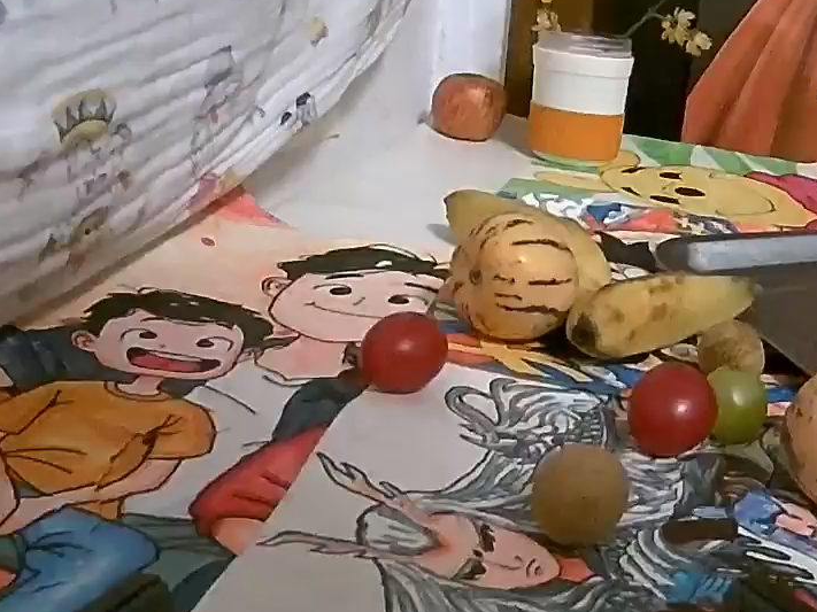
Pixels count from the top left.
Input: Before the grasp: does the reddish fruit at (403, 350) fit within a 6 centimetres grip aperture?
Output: yep
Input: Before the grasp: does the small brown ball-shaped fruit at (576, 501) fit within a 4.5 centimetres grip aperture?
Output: yep
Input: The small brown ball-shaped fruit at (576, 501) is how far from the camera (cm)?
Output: ~22.2 centimetres
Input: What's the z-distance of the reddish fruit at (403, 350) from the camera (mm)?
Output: ~293 millimetres
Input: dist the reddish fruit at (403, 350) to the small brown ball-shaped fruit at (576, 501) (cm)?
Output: ~9.6 centimetres
